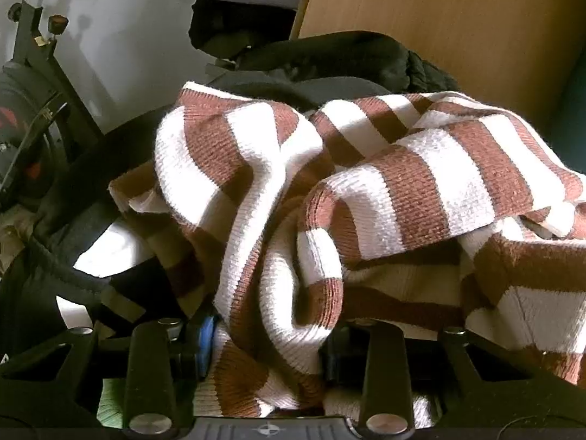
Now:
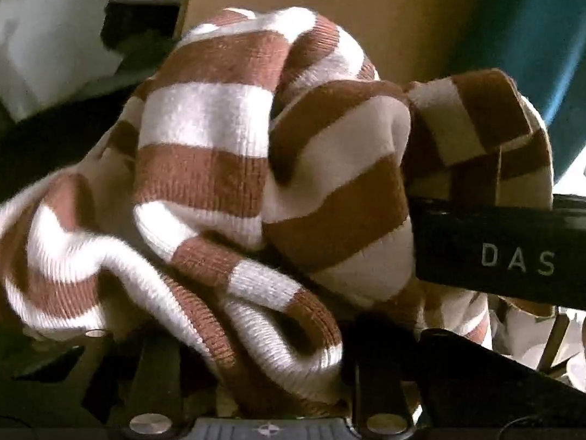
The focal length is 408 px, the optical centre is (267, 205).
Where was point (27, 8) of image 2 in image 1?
[102, 5]
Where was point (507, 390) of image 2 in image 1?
on the gripper
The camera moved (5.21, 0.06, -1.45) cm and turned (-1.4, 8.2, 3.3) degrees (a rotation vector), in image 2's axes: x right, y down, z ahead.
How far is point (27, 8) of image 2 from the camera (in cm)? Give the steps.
In image 1: (102, 5)
Lens distortion: too large to triangulate
Depth by eye ≈ 99.4 cm
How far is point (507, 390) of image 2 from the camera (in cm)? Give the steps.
In image 1: it moves with the camera, so can't triangulate
Depth by eye ≈ 6.0 cm
